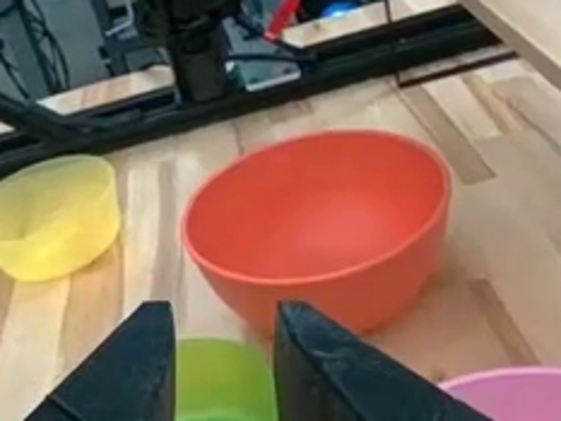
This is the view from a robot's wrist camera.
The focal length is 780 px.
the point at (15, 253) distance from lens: 22 in
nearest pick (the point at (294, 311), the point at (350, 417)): The point at (350, 417)
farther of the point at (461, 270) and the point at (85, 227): The point at (85, 227)
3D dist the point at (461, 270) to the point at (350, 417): 16 in
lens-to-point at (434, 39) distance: 28 in
